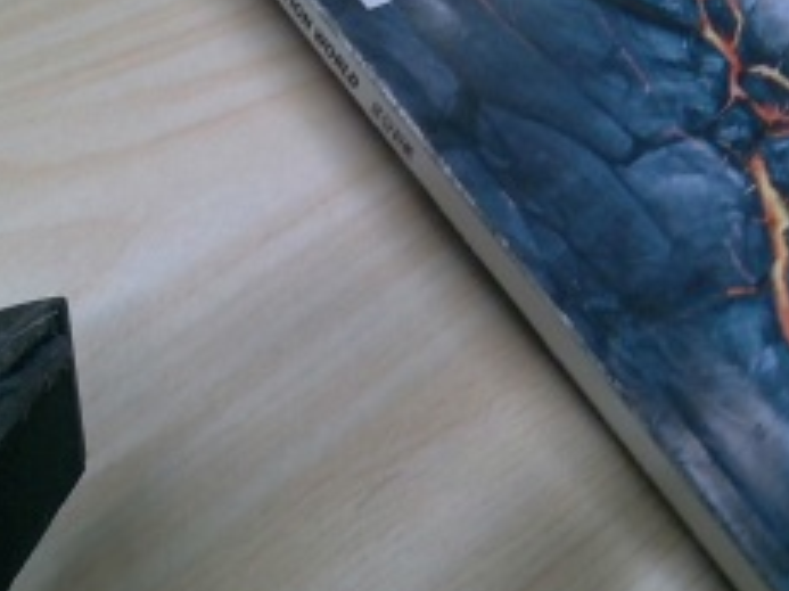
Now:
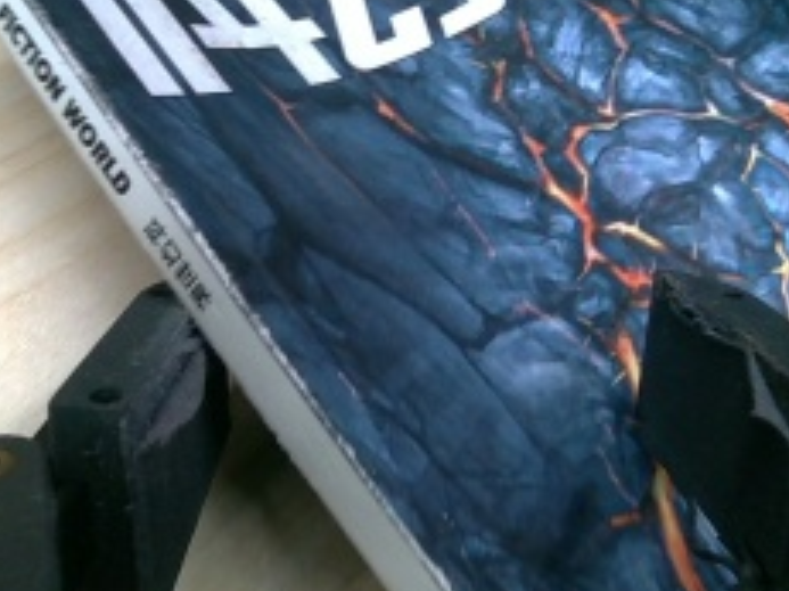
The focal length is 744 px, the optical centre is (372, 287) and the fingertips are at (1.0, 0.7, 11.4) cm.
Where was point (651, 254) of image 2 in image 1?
[787, 95]
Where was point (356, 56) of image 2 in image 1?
out of view
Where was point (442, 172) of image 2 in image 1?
[610, 19]
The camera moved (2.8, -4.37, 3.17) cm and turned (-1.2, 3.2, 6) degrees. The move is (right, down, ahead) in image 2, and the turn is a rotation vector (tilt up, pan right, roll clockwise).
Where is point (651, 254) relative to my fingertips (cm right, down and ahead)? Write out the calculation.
Match in image 1: (787, 95)
Lens distortion: small
Corrected for the turn = (787, 95) rotated by (1.2, -3.2, -6) degrees = (714, 45)
Disparity in y = 45 - 254 = -209 px
Pixels from centre = 45 - 287 = -242 px
Depth = (focal length × move down - pixels from centre × move ahead) / disparity = (744 × (-4.37) - (-242) × 3.17) / (-209) = (-3251.28 - (-767.14)) / (-209) = -2484.14 / (-209) = 11.9 cm
Right of the camera = (x - centre x) × depth / focal length = (651 - 372) × 11.9 / 744 = 4.5 cm
Down from the camera = (y - centre y) × depth / focal length = (254 - 287) × 11.9 / 744 = -0.5 cm
From the fingertips = (right, down, depth) - fingertips = (4.5, -0.5, 11.9) - (1.0, 0.7, 11.4) = (3.5, -1.2, 0.5) cm
If I closed now, would that point be between the fingertips? maybe
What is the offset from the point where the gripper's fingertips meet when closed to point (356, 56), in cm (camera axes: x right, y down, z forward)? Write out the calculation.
Match in image 1: out of view, so can't triangulate
Depth by eye ≈ 12.8 cm
Right of the camera = (x - centre x) × depth / focal length = (356 - 372) × 12.8 / 744 = -0.3 cm
Down from the camera = (y - centre y) × depth / focal length = (56 - 287) × 12.8 / 744 = -4.0 cm
From the fingertips = (right, down, depth) - fingertips = (-0.3, -4.0, 12.8) - (1.0, 0.7, 11.4) = (-1.3, -4.7, 1.4) cm
If I closed now, would that point be between the fingertips? no
